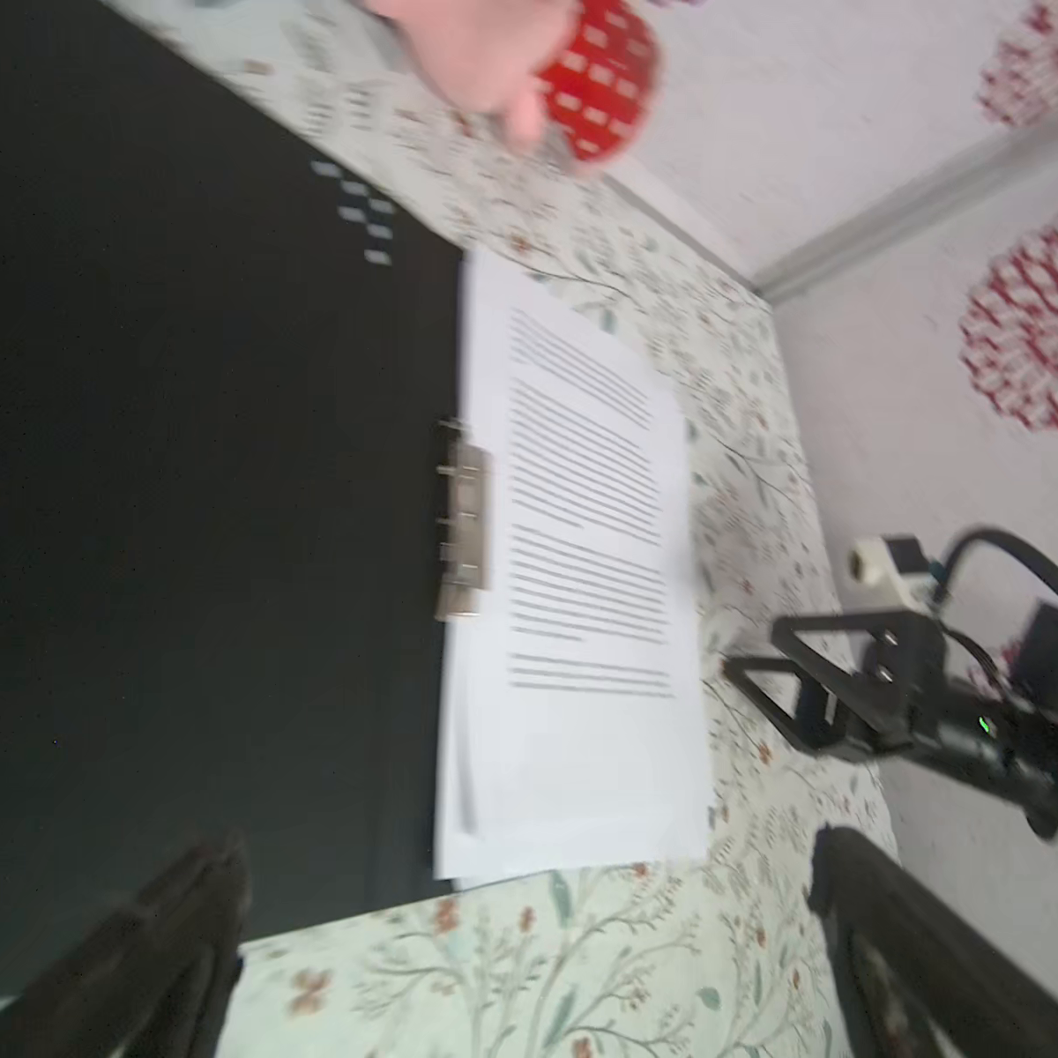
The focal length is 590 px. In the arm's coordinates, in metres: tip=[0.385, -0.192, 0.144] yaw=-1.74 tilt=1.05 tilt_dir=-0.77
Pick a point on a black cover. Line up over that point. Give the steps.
Black cover: pixel (99, 391)
Spot straight below the gripper: (218, 807)
Error right in the picture ≈ -0.055 m
Error up in the picture ≈ 0.122 m
Picture right, in the arm's axes = (cos(yaw), sin(yaw)) = (cos(-1.74), sin(-1.74)) = (-0.168, -0.986)
Picture up, in the arm's axes = (-sin(yaw), cos(yaw)) = (0.986, -0.168)
Move = error right * picture right + error up * picture up = -0.055 * (-0.168, -0.986) + 0.122 * (0.986, -0.168) = (0.130, 0.034) m
New position = tip + move = (0.385, -0.192) + (0.130, 0.034) = (0.515, -0.158) m
Distance to move = sqrt(0.130^2 + 0.034^2) = 0.134 m
Lined up before moving (within 0.02 m)? 0.134 >= 0.02, so no
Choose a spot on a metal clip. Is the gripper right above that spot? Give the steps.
Metal clip: pixel (469, 460)
Spot straight below the gripper: (218, 807)
Error right in the picture ≈ 0.100 m
Error up in the picture ≈ 0.148 m
Picture right, in the arm's axes = (cos(yaw), sin(yaw)) = (cos(-1.74), sin(-1.74)) = (-0.168, -0.986)
Picture up, in the arm's axes = (-sin(yaw), cos(yaw)) = (0.986, -0.168)
Move = error right * picture right + error up * picture up = 0.100 * (-0.168, -0.986) + 0.148 * (0.986, -0.168) = (0.129, -0.123) m
New position = tip + move = (0.385, -0.192) + (0.129, -0.123) = (0.514, -0.315) m
Distance to move = sqrt(0.129^2 + (-0.123)^2) = 0.178 m
Lined up (within 0.02 m)? 0.178 >= 0.02, so no
